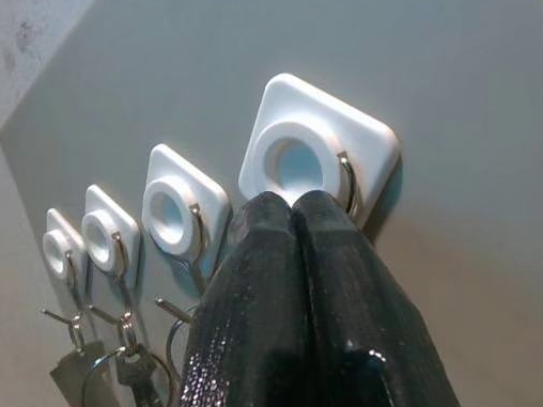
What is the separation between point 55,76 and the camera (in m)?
0.210

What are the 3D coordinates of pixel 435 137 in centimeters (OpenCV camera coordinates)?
(3.6, -1.5, 9.5)

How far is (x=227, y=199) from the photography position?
0.469 ft

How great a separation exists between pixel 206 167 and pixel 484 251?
90 mm

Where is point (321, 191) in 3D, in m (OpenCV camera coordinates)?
(0.012, -0.003, 0.106)

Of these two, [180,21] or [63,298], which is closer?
[180,21]

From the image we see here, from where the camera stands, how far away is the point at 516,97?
83 millimetres

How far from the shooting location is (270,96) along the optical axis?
0.379 ft

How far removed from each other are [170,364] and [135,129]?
4.19 inches

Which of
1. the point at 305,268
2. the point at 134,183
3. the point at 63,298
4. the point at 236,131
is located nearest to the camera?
the point at 305,268

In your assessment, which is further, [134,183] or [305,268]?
[134,183]

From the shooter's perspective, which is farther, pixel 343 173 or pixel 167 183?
pixel 167 183

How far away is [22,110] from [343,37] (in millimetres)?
221

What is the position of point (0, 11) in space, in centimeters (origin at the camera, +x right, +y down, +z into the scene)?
(-15.5, -11.0, 23.6)

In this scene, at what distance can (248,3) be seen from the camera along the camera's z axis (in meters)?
0.116

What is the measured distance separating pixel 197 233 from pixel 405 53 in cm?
8.9

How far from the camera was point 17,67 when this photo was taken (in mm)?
239

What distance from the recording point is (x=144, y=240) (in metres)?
0.188

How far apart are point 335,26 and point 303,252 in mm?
56

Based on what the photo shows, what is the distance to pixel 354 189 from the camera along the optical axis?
0.351 feet

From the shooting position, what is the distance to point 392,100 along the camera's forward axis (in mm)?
99

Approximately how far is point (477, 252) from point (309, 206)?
0.038 meters

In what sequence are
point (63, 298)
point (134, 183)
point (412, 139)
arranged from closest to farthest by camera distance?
point (412, 139) → point (134, 183) → point (63, 298)
